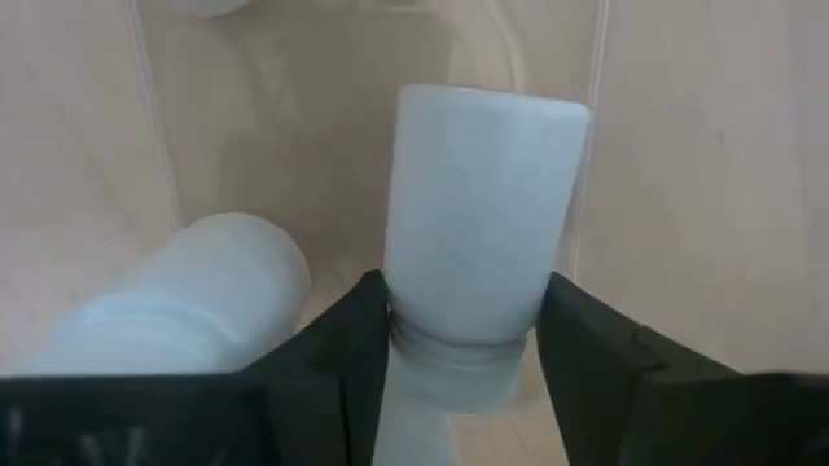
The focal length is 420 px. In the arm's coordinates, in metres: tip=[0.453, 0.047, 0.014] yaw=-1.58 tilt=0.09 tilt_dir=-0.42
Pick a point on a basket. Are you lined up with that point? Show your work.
Basket: pixel (337, 155)
Where the gripper would land: (453, 302)
Gap right in the image ≈ -0.030 m
Gap up in the image ≈ 0.036 m
Image right, in the arm's axes = (cos(yaw), sin(yaw)) = (cos(-1.58), sin(-1.58)) = (-0.009, -1.000)
Image up, in the arm's axes = (-sin(yaw), cos(yaw)) = (1.000, -0.009)
Move = gap right × image right + gap up × image up = -0.030 × (-0.009, -1.000) + 0.036 × (1.000, -0.009) = (0.036, 0.030) m
Target = tip + move = (0.453, 0.047) + (0.036, 0.030) = (0.489, 0.077) m
Length of the move = √(0.036² + 0.030²) = 0.047 m
Lined up (within 0.02 m)? 0.047 ≥ 0.02, so no
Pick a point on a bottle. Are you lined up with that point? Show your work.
Bottle: pixel (482, 221)
Where the gripper would land: (453, 302)
Gap right in the image ≈ 0.003 m
Gap up in the image ≈ 0.027 m
Image right, in the arm's axes = (cos(yaw), sin(yaw)) = (cos(-1.58), sin(-1.58)) = (-0.009, -1.000)
Image up, in the arm's axes = (-sin(yaw), cos(yaw)) = (1.000, -0.009)
Move = gap right × image right + gap up × image up = 0.003 × (-0.009, -1.000) + 0.027 × (1.000, -0.009) = (0.027, -0.003) m
Target = tip + move = (0.453, 0.047) + (0.027, -0.003) = (0.480, 0.044) m
Length of the move = √(0.027² + (-0.003)²) = 0.027 m
Lined up (within 0.02 m)? 0.027 ≥ 0.02, so no
